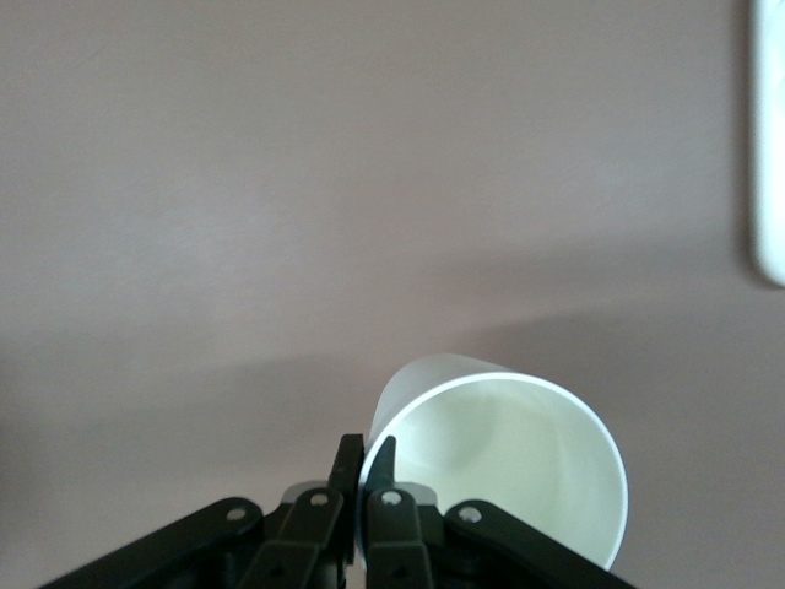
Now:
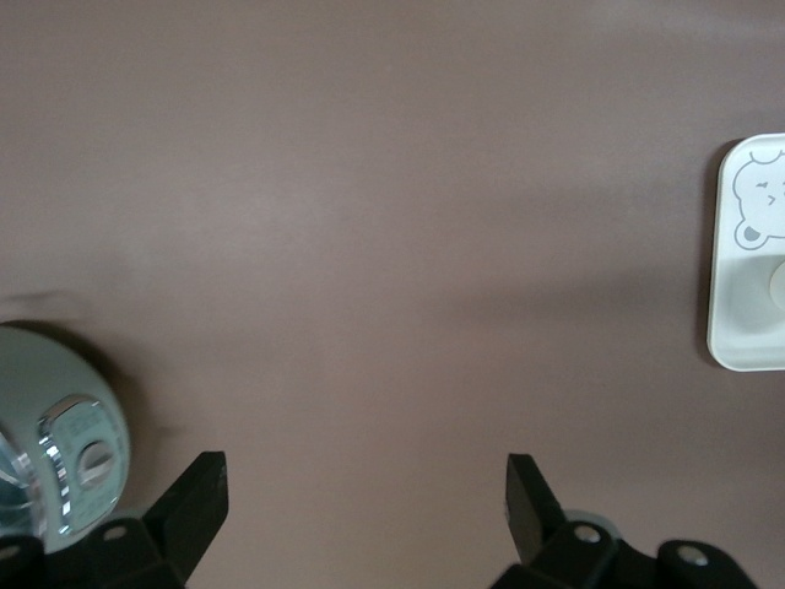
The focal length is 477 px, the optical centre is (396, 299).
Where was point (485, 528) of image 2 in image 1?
hidden
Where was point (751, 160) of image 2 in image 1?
out of view
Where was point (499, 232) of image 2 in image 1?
[455, 102]
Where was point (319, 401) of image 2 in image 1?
[202, 368]
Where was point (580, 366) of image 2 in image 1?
[581, 295]
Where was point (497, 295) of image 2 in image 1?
[457, 194]
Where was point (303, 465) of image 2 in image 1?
[182, 469]
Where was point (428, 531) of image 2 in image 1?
hidden
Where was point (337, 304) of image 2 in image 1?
[224, 217]
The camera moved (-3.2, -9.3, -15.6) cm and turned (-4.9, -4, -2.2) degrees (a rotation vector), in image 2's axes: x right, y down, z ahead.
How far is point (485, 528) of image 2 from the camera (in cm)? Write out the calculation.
Same point in image 1: hidden, so can't triangulate
Depth: about 51.5 cm
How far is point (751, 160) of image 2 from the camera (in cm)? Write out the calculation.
Same point in image 1: out of view, so can't triangulate
Depth: about 43.4 cm
